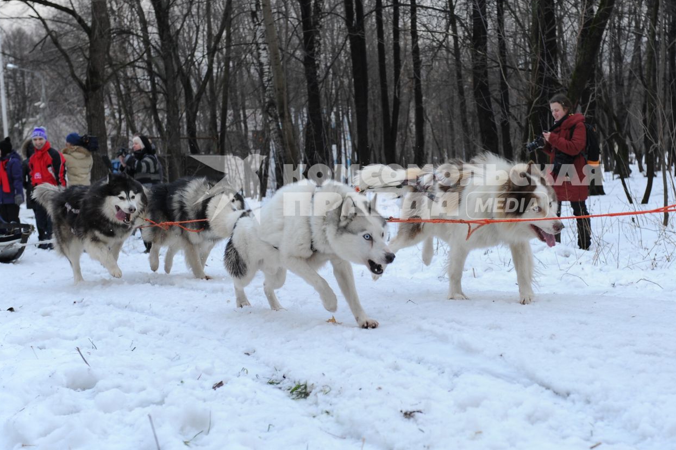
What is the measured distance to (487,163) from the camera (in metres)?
6.07

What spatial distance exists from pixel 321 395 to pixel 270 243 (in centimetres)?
210

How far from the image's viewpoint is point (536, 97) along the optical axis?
33.6 feet

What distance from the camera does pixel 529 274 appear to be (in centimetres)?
559

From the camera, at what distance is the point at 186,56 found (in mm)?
22809

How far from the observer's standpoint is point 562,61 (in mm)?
13311

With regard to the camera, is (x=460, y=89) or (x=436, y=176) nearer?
(x=436, y=176)

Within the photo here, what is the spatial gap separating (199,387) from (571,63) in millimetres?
14931

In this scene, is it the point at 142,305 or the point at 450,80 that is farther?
the point at 450,80

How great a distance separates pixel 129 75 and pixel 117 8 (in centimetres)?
596

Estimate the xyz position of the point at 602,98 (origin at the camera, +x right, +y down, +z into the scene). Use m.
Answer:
(7.80, -3.73, 18.51)

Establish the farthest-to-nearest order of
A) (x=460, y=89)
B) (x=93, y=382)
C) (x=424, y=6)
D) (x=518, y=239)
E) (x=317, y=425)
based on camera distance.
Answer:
(x=460, y=89) > (x=424, y=6) > (x=518, y=239) > (x=93, y=382) > (x=317, y=425)

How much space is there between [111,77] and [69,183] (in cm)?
385

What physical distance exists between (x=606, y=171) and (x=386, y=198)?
70.3 ft

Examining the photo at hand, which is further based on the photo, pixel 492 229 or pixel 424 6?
pixel 424 6

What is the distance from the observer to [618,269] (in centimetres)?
693

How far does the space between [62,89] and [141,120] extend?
4363 mm

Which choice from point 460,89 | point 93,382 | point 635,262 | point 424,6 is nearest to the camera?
point 93,382

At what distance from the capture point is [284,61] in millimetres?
21627

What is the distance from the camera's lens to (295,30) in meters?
18.8

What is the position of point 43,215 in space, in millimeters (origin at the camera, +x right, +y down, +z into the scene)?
(-5319, -194, 12428)

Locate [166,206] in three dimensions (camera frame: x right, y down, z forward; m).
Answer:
(-2.16, -0.25, 8.51)

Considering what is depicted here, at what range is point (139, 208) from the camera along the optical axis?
815cm
